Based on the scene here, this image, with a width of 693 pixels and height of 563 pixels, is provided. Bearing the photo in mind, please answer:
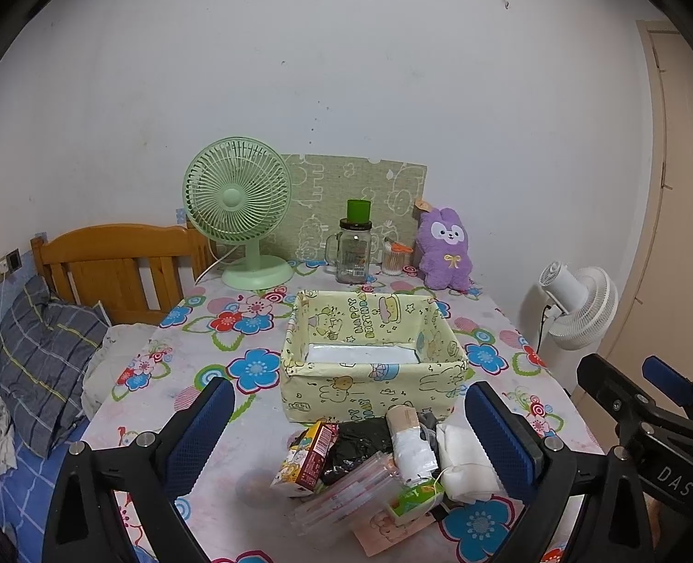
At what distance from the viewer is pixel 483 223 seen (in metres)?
0.746

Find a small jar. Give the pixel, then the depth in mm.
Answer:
(395, 263), 706 mm

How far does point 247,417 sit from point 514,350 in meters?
0.455

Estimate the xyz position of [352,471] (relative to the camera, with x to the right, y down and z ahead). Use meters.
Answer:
(0.005, 0.167, 0.210)

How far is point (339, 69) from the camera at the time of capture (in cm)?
56.4

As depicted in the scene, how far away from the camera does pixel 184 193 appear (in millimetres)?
471

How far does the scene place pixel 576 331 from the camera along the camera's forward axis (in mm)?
615

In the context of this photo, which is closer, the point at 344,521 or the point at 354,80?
the point at 344,521

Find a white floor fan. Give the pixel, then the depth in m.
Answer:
[577,300], 0.637 m

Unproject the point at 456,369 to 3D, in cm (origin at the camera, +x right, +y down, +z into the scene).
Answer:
(11.3, 8.9, 26.7)

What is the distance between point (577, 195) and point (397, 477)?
1.020 m

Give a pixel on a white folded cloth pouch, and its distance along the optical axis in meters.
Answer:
(462,457), 0.219 meters

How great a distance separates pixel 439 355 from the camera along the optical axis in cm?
33.3

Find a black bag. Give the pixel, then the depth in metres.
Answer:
(355,443), 0.243 metres

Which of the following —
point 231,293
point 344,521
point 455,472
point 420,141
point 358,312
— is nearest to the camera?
point 344,521

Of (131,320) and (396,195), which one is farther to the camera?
(131,320)

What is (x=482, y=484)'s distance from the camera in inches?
7.68

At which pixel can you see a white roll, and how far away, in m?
(413, 447), 0.229 m

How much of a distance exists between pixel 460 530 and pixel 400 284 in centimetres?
54.4

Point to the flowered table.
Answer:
(199, 346)

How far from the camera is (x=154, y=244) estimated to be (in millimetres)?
689

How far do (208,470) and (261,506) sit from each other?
7.1cm

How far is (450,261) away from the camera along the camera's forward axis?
64.0 centimetres
